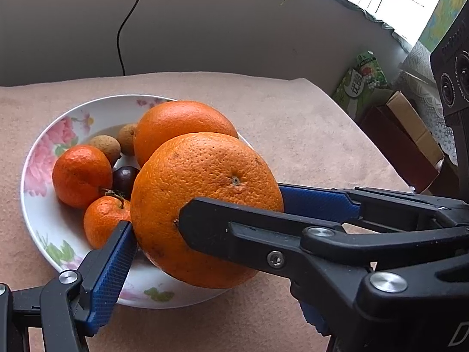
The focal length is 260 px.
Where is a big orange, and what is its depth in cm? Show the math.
Location: (170, 119)
Edge pixels: (133, 140), (221, 113)
Size in the image = sqrt((221 - 133)**2 + (140 - 113)**2) = 92 px
Real size ~ 6.3 cm
Depth = focal length * real size / size in the image = 260 * 6.3 / 92 = 17.8 cm
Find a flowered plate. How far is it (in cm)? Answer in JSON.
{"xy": [54, 225], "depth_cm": 13.4}
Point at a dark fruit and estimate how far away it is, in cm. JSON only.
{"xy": [126, 175], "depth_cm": 17.5}
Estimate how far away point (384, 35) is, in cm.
67.0
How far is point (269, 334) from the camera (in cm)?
13.8
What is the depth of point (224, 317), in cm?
14.1
